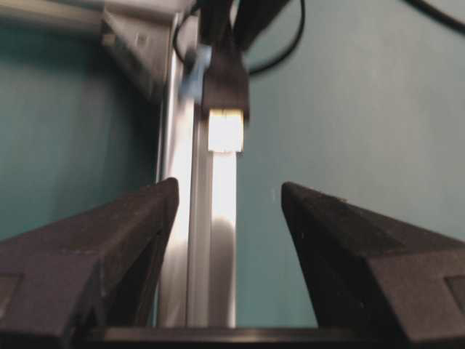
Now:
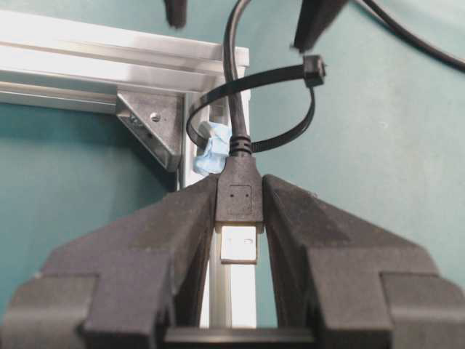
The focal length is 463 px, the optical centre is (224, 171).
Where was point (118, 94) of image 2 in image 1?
[103, 16]
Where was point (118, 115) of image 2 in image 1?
[102, 40]
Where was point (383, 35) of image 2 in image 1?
out of view
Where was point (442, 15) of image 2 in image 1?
out of view
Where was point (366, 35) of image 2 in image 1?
out of view
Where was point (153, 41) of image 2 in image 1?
out of view
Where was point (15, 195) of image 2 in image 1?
out of view
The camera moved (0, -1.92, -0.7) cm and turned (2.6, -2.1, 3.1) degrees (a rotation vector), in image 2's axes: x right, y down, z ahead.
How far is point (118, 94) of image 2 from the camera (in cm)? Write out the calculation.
Same point in image 1: (103, 16)
Lens distortion: small
Corrected for the turn = (103, 16) rotated by (-2.6, 2.1, -3.1) degrees = (115, 46)
Disparity in y = 46 - 94 = -48 px
Pixels from centre = 46 - 171 = -125 px
Depth = (focal length * move down - pixels from centre * move ahead) / disparity = (463 * (-1.92) - (-125) * (-0.7)) / (-48) = (-888.96 - 87.5) / (-48) = -976.46 / (-48) = 20.3 cm
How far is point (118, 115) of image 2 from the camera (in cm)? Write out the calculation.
Same point in image 1: (102, 40)
Lens distortion: small
Corrected for the turn = (102, 40) rotated by (-2.6, 2.1, -3.1) degrees = (115, 70)
Disparity in y = 70 - 115 = -45 px
Pixels from centre = 70 - 171 = -101 px
Depth = (focal length * move down - pixels from centre * move ahead) / disparity = (463 * (-1.92) - (-101) * (-0.7)) / (-45) = (-888.96 - 70.7) / (-45) = -959.66 / (-45) = 21.3 cm
